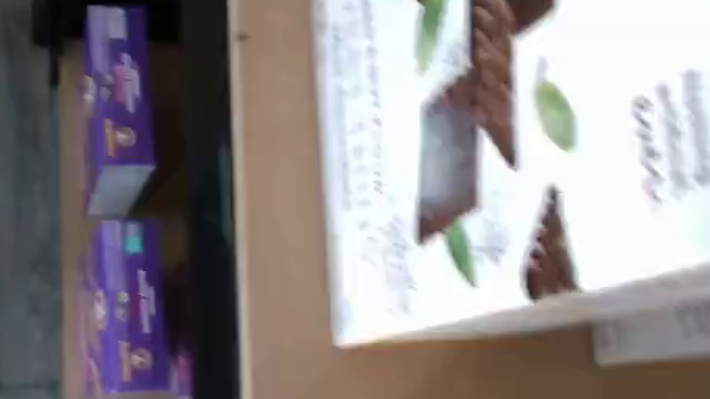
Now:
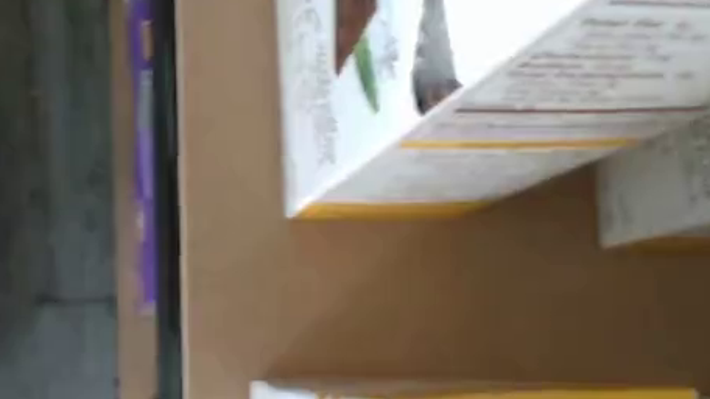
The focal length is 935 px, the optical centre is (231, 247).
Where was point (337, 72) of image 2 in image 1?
[418, 243]
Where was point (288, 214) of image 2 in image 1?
[340, 343]
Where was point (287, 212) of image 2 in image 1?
[338, 341]
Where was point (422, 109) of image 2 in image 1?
[534, 297]
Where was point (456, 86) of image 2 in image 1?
[576, 288]
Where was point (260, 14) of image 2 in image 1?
[310, 169]
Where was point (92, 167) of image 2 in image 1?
[37, 253]
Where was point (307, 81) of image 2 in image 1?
[374, 240]
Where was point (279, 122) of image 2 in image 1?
[328, 263]
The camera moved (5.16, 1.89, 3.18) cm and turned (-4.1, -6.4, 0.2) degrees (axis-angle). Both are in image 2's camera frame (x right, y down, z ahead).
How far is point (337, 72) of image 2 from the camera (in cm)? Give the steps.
In image 1: (418, 243)
Lens distortion: small
Corrected for the turn = (418, 243) rotated by (4.1, 6.4, -0.2) degrees = (530, 174)
Disparity in x = 530 - 337 = 193 px
Pixels from centre = 530 - 231 = 299 px
Depth = (focal length * move right - pixels from centre * move ahead) / disparity = (935 * 5.16 - 299 * 3.18) / 193 = (4824.6 - 950.82) / 193 = 3873.78 / 193 = 20.1 cm
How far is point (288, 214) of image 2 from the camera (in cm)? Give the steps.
In image 1: (340, 343)
Lens distortion: small
Corrected for the turn = (340, 343) rotated by (4.1, 6.4, -0.2) degrees = (447, 276)
Disparity in x = 447 - 288 = 159 px
Pixels from centre = 447 - 231 = 216 px
Depth = (focal length * move right - pixels from centre * move ahead) / disparity = (935 * 5.16 - 216 * 3.18) / 159 = (4824.6 - 686.88) / 159 = 4137.72 / 159 = 26.0 cm
